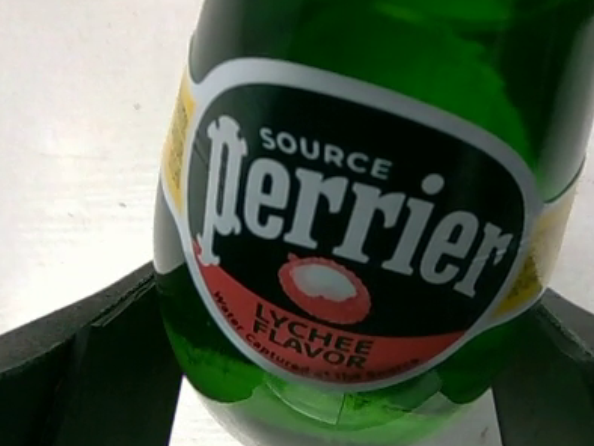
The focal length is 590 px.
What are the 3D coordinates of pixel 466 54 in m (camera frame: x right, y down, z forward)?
(0.021, -0.021, 0.071)

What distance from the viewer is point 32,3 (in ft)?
0.995

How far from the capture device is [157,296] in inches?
4.62

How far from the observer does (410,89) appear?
72mm

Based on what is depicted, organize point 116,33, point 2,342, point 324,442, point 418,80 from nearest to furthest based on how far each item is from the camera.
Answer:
point 418,80, point 2,342, point 324,442, point 116,33

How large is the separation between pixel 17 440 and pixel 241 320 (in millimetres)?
33

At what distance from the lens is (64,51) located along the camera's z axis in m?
0.294

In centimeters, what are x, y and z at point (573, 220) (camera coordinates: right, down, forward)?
(12.5, -0.1, 25.5)

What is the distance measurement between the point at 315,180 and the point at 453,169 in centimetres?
1.8

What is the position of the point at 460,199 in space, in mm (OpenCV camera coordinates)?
(22, -3, 77)

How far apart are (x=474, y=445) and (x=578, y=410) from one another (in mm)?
163

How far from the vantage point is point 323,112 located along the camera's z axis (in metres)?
0.074

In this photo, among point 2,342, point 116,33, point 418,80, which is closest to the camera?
point 418,80

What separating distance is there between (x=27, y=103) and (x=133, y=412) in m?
0.219

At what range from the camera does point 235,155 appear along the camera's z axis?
0.081 meters

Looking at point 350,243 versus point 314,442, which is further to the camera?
point 314,442

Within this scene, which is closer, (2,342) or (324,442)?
(2,342)

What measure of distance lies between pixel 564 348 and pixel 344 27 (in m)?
0.057

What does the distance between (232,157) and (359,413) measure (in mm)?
52

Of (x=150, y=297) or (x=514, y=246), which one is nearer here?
(x=514, y=246)

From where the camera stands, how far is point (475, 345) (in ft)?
0.313

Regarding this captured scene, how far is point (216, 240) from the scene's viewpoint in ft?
0.293

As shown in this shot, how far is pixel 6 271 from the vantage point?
0.860 feet
